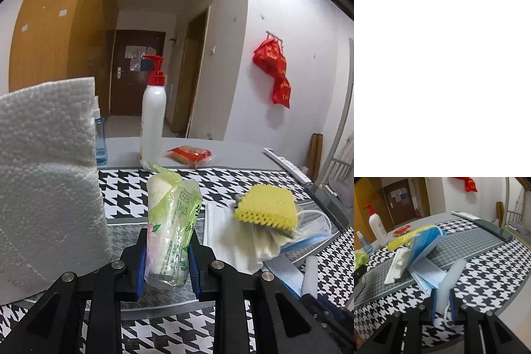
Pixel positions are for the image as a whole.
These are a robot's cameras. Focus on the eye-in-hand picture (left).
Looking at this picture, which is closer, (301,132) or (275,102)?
(275,102)

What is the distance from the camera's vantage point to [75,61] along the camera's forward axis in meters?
0.956

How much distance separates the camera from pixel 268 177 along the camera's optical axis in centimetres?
35.8

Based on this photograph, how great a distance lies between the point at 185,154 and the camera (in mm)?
334

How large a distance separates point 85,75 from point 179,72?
1.587m

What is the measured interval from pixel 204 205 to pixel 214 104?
1471 millimetres

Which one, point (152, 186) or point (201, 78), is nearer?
point (152, 186)

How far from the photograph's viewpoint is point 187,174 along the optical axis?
312 mm

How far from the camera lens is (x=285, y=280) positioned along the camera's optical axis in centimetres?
13.9

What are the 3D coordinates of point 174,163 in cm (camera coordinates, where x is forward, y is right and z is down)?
(33.9, -0.5, -2.8)

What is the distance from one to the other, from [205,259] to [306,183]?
1.421 feet

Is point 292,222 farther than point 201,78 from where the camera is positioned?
No

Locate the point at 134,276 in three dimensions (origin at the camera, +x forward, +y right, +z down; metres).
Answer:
(0.069, -0.020, 0.048)

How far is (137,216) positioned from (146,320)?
5.09 inches

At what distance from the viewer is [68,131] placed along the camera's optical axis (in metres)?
0.066

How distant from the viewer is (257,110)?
126.5 cm

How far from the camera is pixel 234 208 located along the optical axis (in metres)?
0.247
